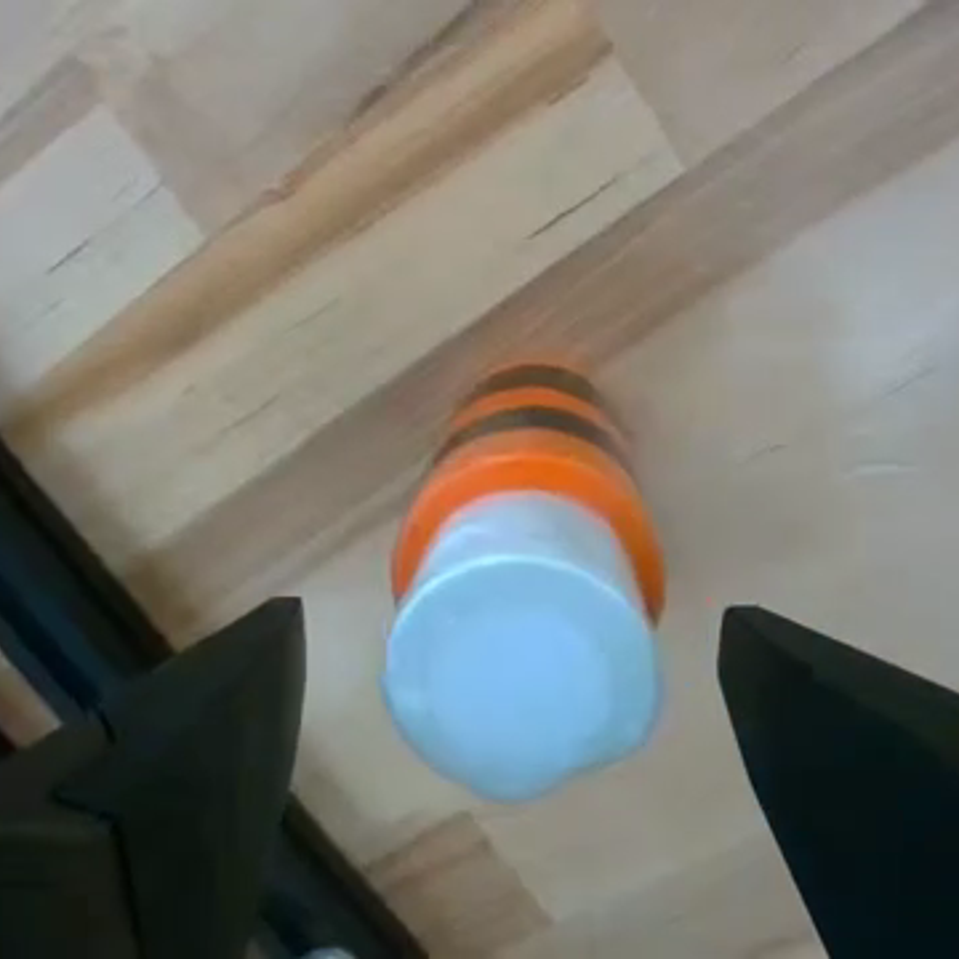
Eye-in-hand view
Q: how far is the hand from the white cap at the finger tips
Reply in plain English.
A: The straight-line distance between the gripper tips and the white cap is 2.7 cm.
